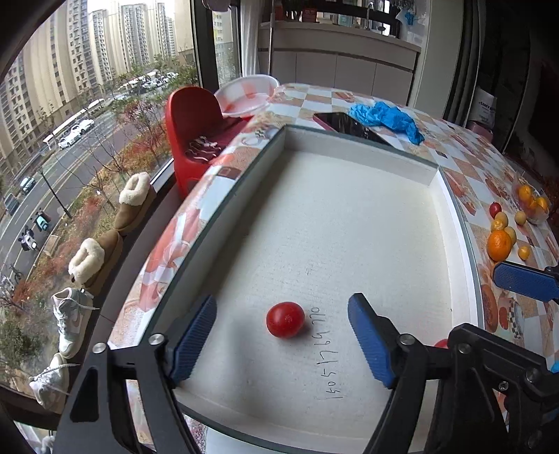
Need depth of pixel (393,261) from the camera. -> 162 millimetres
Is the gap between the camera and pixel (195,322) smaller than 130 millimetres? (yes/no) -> yes
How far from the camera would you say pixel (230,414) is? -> 95 millimetres
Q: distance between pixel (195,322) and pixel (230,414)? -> 69 millimetres
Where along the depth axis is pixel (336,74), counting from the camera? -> 1183 millimetres
